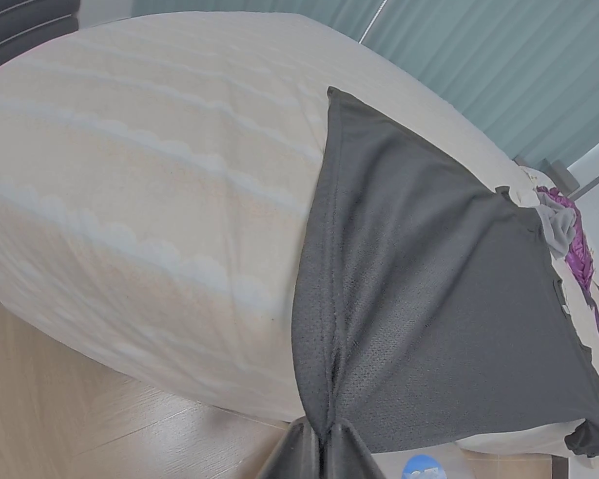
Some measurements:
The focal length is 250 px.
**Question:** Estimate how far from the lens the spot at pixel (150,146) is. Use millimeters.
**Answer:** 171 mm

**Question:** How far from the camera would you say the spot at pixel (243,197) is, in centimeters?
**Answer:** 17.6 cm

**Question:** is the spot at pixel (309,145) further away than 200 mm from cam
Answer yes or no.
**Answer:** yes

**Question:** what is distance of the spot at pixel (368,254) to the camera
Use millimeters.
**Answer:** 174 mm

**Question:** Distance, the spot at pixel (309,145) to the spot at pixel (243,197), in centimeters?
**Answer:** 10.8 cm

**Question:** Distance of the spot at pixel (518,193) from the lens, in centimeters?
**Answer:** 62.2 cm

